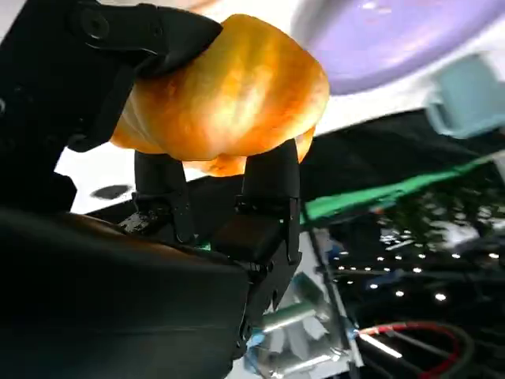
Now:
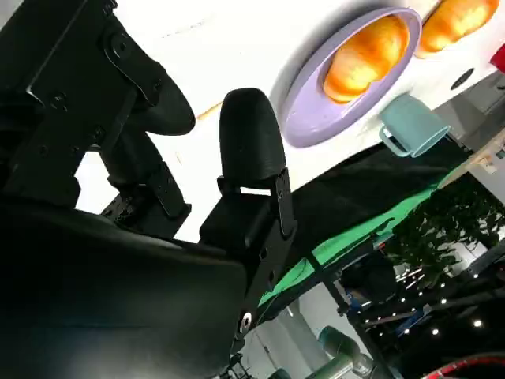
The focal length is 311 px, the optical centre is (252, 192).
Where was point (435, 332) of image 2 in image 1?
[399, 293]
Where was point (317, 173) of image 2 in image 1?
[337, 127]
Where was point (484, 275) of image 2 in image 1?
[463, 258]
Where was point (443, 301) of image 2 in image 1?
[418, 270]
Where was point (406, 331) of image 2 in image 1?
[373, 286]
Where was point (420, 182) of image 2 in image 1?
[443, 162]
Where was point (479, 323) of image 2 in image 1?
[442, 297]
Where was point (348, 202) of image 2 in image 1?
[360, 163]
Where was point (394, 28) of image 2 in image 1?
out of view
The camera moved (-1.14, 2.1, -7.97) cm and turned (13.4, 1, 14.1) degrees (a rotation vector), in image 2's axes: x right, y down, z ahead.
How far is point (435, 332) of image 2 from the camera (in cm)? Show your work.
Match in image 1: (399, 293)
Lens distortion: small
With the camera's turn undone = (399, 293) rotated by (-13.4, -1, -14.1) degrees = (437, 335)
Parallax in y = 335 - 332 = 3 px, too small to triangulate
Depth ~ 456.4 cm
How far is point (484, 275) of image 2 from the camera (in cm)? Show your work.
Match in image 1: (463, 258)
Lens distortion: small
With the camera's turn undone = (463, 258) rotated by (-13.4, -1, -14.1) degrees = (487, 280)
Parallax in y = 280 - 275 = 5 px, too small to triangulate
Depth ~ 433.2 cm
